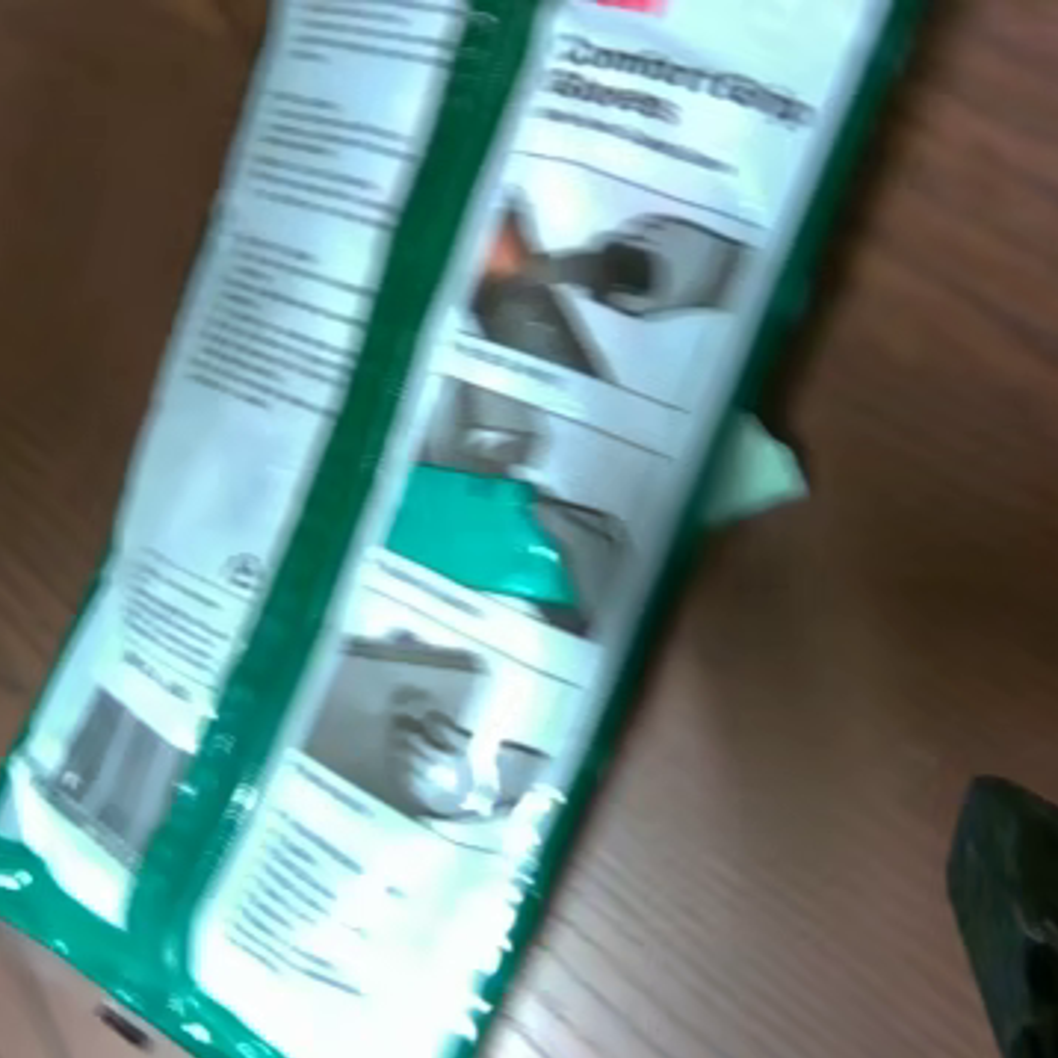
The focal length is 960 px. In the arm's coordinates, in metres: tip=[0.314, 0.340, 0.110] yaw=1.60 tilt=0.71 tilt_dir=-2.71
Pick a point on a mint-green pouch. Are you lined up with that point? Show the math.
Mint-green pouch: pixel (530, 193)
Going straight down, the gripper lands at: (624, 803)
Gap right in the image ≈ -0.009 m
Gap up in the image ≈ 0.119 m
Image right, in the arm's axes = (cos(yaw), sin(yaw)) = (cos(1.60), sin(1.60)) = (-0.029, 1.000)
Image up, in the arm's axes = (-sin(yaw), cos(yaw)) = (-1.000, -0.029)
Move = gap right × image right + gap up × image up = -0.009 × (-0.029, 1.000) + 0.119 × (-1.000, -0.029) = (-0.119, -0.012) m
Goal = tip + move = (0.314, 0.340) + (-0.119, -0.012) = (0.195, 0.328) m
Length of the move = √((-0.119)² + (-0.012)²) = 0.120 m
Lined up (within 0.02 m)? 0.120 ≥ 0.02, so no
